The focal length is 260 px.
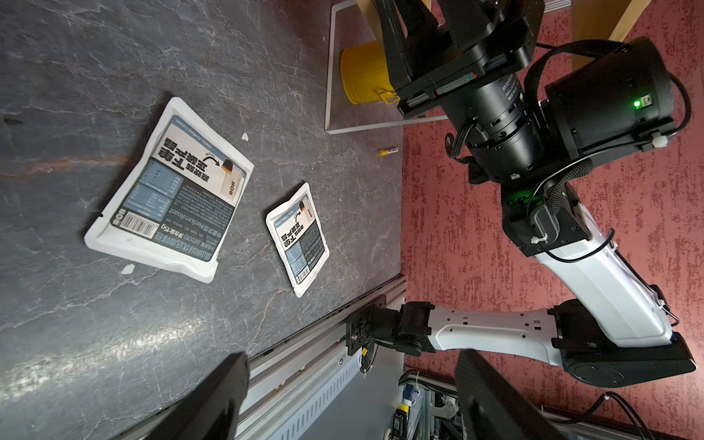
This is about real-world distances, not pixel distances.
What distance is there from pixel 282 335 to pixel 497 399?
12.49 inches

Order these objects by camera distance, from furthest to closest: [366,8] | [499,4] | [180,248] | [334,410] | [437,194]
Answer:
1. [437,194]
2. [334,410]
3. [180,248]
4. [366,8]
5. [499,4]

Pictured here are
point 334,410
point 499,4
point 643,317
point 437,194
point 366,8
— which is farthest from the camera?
point 437,194

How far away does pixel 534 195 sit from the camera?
228 millimetres

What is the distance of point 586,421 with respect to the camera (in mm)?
636

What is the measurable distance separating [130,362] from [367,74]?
461mm

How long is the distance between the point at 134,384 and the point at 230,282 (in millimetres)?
100

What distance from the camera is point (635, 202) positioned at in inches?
24.24

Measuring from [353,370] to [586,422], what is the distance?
0.605 meters

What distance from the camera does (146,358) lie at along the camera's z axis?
206 mm

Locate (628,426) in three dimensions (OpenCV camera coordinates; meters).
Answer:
(0.644, 0.451, 0.609)

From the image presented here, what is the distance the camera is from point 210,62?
9.76 inches

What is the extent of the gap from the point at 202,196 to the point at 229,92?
0.111m

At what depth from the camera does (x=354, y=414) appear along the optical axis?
0.534 meters

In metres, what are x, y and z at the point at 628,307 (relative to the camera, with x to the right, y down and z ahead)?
(0.291, 0.086, 0.273)

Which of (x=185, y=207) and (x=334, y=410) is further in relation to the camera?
(x=334, y=410)

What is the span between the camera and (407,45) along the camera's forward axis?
19.7 cm

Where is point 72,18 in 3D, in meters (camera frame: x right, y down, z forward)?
(-0.180, -0.122, 0.165)

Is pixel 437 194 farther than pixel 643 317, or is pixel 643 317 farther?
pixel 437 194

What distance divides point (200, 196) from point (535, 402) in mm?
921

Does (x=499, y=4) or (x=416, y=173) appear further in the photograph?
(x=416, y=173)

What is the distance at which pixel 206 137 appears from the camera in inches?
9.35

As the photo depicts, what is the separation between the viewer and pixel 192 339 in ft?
0.780
